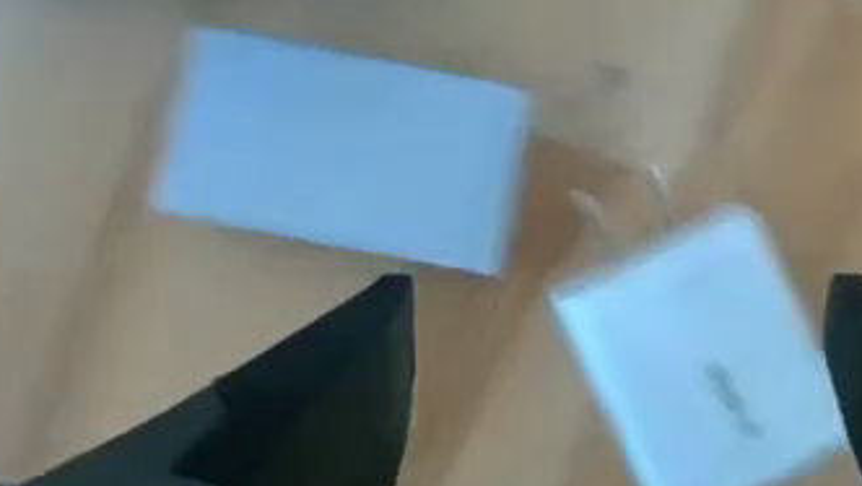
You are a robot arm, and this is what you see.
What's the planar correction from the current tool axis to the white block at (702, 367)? right 1.6 centimeters, down 2.8 centimeters
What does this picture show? A blurry view of a plain pale rectangular block and a white plug-in power adapter on a wood-toned surface, with dark gripper fingers at the edges.
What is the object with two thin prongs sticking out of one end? It is a white plug-in power adapter.
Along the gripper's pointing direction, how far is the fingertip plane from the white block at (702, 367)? 2.8 centimeters
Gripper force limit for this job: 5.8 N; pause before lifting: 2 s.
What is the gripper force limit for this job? The gripper force limit is 5.8 N.
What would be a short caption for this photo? Gripper above a charger and pale block
